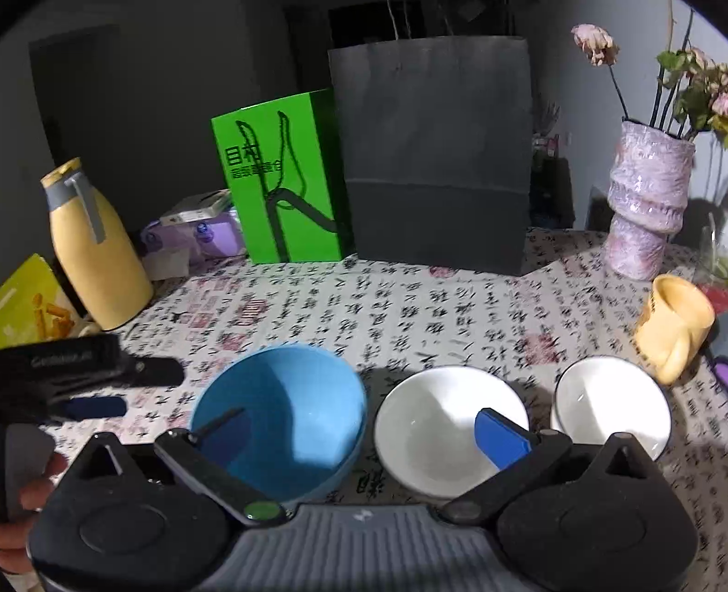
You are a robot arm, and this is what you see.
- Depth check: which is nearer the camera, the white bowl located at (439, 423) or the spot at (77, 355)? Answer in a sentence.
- In the comparison between the white bowl located at (439, 423) and the spot at (77, 355), the closer to the camera is the spot at (77, 355).
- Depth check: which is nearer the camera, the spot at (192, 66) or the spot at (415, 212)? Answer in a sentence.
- In the comparison between the spot at (192, 66) and the spot at (415, 212), the closer to the camera is the spot at (415, 212).
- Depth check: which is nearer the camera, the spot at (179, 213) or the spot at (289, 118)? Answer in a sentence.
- In the comparison between the spot at (179, 213) and the spot at (289, 118), the closer to the camera is the spot at (289, 118).
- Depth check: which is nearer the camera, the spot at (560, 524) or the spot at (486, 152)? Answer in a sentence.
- In the comparison between the spot at (560, 524) and the spot at (486, 152), the closer to the camera is the spot at (560, 524).
